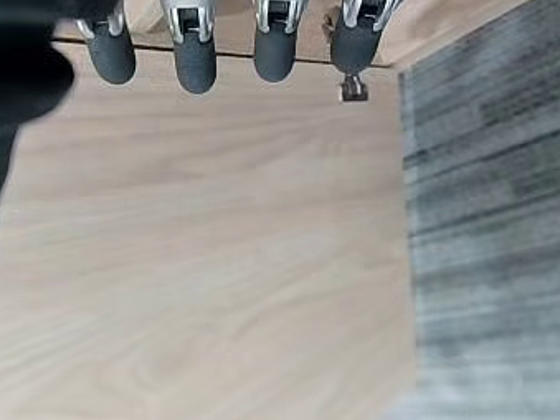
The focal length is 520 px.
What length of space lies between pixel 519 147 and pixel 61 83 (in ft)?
2.25

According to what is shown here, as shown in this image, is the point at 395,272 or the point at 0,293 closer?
the point at 0,293

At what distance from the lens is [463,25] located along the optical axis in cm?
65.4

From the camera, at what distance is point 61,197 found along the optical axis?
30.2cm

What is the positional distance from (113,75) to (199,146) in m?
0.22

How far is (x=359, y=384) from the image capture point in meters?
0.64

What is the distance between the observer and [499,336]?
28.87 inches

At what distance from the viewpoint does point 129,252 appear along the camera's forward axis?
348 millimetres

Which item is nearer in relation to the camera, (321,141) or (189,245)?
(189,245)

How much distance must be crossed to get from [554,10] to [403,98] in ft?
0.59

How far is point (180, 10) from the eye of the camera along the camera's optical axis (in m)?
0.15

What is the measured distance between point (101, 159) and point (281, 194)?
8.15 inches

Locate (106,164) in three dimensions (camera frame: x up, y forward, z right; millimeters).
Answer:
(30, 330, -114)

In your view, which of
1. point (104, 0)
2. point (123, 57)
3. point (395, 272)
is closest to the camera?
point (104, 0)

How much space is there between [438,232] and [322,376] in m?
0.28

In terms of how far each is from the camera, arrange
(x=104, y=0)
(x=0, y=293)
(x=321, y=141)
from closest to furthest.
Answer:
(x=104, y=0) → (x=0, y=293) → (x=321, y=141)

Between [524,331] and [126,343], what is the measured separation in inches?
21.40

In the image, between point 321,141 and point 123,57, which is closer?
point 123,57

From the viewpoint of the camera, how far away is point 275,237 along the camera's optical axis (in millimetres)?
490

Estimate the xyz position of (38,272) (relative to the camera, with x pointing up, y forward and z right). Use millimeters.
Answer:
(-37, 291, -142)

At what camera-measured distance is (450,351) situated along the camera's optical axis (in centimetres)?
77.4

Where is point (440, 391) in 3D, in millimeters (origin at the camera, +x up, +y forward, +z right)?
(-250, 794, 214)

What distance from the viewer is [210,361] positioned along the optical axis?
42.0 cm
